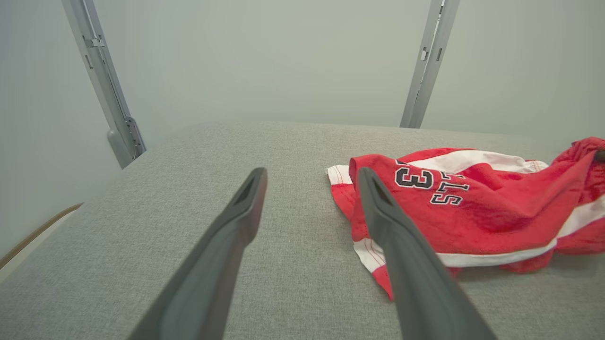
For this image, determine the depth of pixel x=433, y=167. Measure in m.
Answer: 0.316 m
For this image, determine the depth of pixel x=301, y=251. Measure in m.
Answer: 0.224 m
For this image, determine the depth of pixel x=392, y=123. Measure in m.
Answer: 0.795 m
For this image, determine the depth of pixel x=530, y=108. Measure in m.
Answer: 0.741 m
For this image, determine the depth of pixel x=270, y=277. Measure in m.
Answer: 0.204 m
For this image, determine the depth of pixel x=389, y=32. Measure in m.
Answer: 0.648 m
